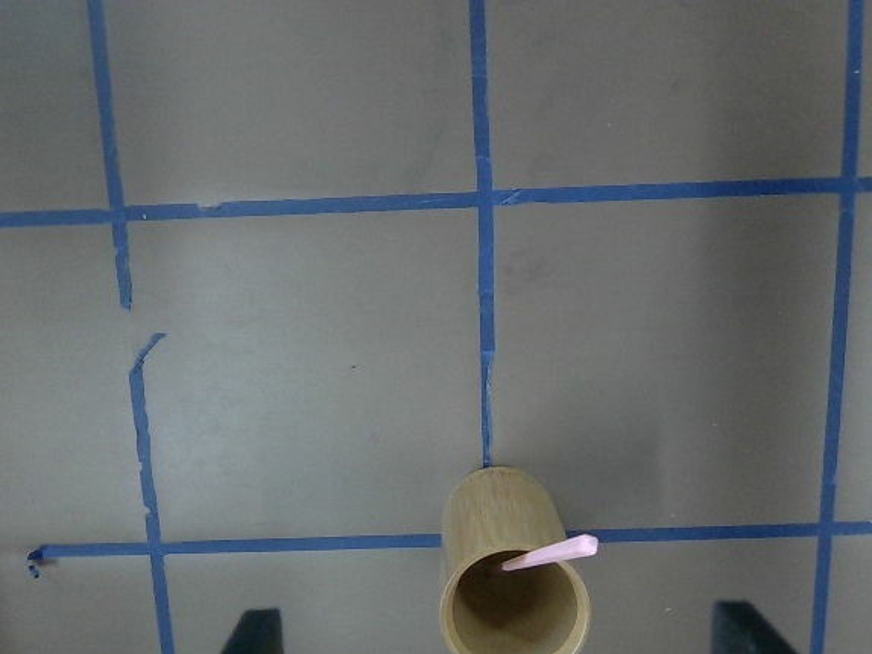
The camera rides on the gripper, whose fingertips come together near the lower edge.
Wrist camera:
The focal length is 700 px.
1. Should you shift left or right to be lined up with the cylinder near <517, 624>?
Right
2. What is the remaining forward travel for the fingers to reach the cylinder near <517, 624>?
255 millimeters
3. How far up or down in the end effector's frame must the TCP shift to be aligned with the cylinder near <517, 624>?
122 millimeters down
